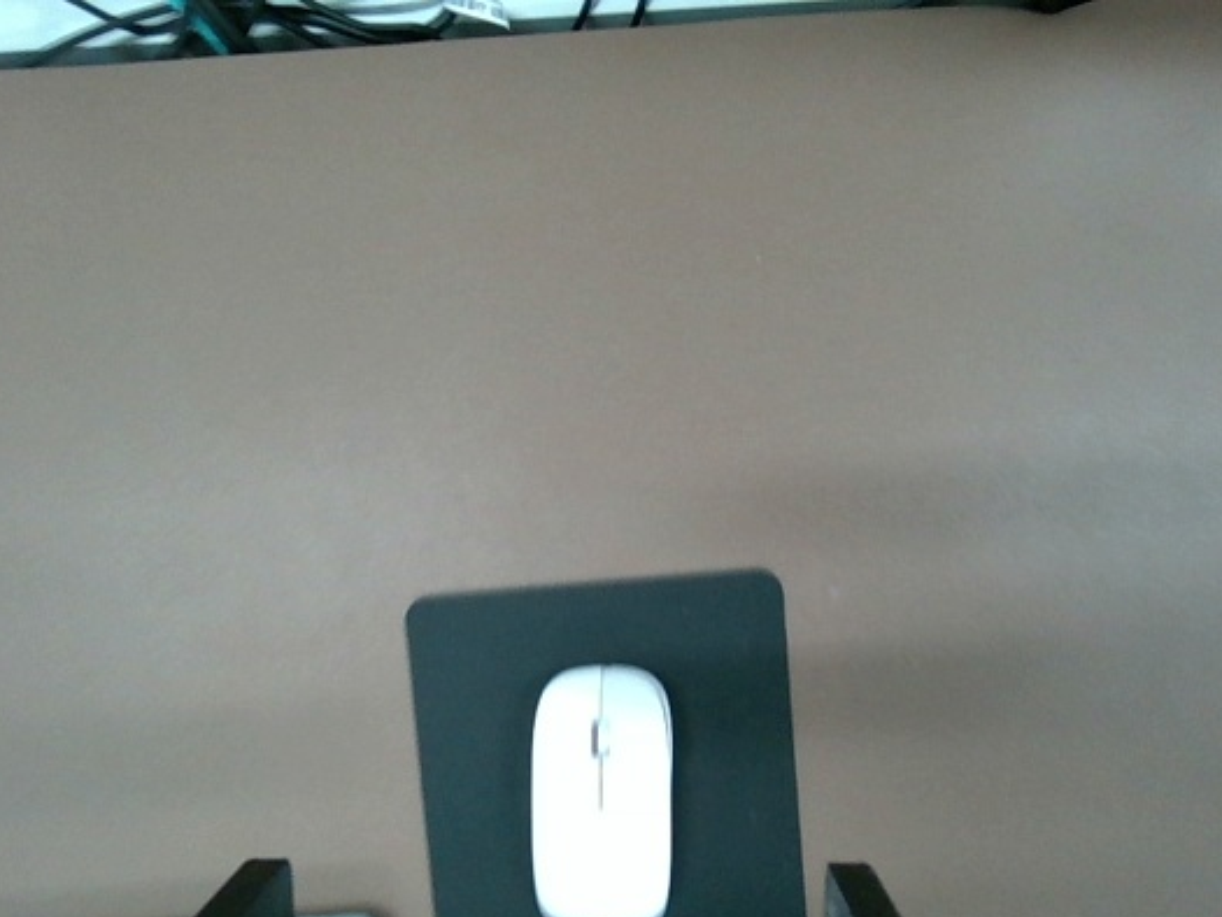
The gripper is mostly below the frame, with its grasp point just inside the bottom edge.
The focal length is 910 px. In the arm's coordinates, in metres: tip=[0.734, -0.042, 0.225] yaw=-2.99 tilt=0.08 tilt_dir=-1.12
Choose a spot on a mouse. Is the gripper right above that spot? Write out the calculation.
Mouse: at (604, 734)
Spot straight below the gripper: (602, 719)
Gap right in the picture ~ 0.000 m
Gap up in the picture ~ -0.006 m
Picture right, in the arm's axes = (cos(yaw), sin(yaw)) = (cos(-2.99), sin(-2.99)) = (-0.989, -0.151)
Picture up, in the arm's axes = (-sin(yaw), cos(yaw)) = (0.151, -0.989)
Move = gap right * picture right + gap up * picture up = 0.000 * (-0.989, -0.151) + (-0.006) * (0.151, -0.989) = (-0.001, 0.006) m
Target = tip + move = (0.734, -0.042) + (-0.001, 0.006) = (0.733, -0.036) m
Length of the move = sqrt((-0.001)**2 + 0.006**2) = 0.006 m
Lined up (within 0.02 m)? 0.006 < 0.02, so yes
